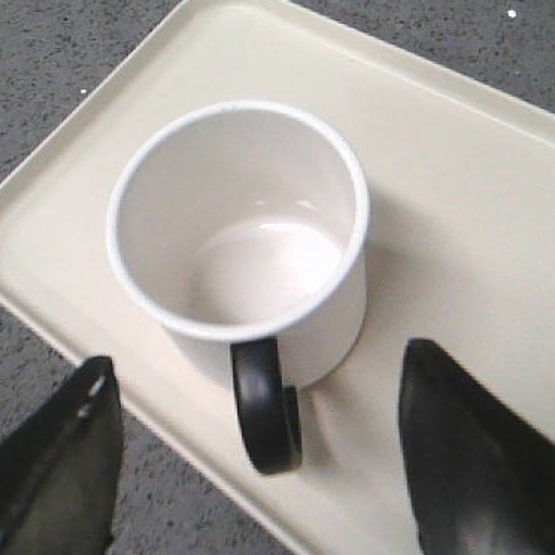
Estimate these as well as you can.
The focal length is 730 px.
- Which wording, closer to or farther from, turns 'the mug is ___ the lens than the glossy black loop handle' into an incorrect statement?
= closer to
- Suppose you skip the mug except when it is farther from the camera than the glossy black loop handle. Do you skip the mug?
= no
